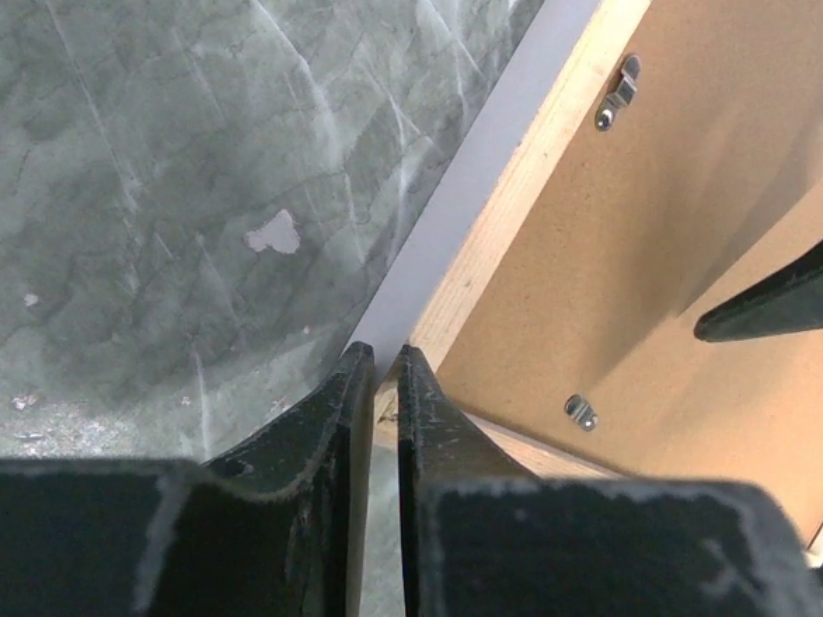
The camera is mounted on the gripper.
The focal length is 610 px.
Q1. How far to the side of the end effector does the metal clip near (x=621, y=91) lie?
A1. Right: 0.065 m.

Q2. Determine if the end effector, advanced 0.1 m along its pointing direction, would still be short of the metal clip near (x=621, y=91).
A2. No.

